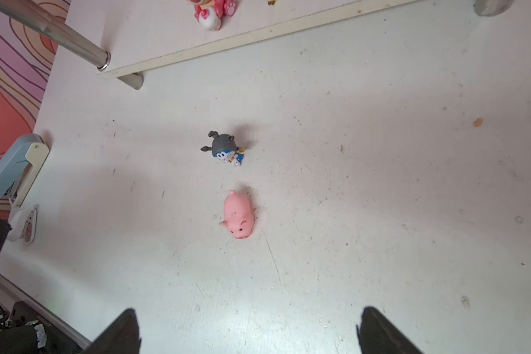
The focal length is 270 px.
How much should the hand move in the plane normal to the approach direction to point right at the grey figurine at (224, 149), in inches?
Shift 1.1 in left and 1.1 in down.
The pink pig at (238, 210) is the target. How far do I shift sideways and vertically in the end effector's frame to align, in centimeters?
Move the gripper 1.3 cm left and 7.9 cm down.
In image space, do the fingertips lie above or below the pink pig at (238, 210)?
The fingertips appear below the pink pig at (238, 210) in the shot.
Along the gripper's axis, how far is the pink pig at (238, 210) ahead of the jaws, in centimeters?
Roughly 18.3 cm.
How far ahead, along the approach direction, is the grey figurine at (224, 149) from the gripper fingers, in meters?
Roughly 0.220 m ahead of the tips.
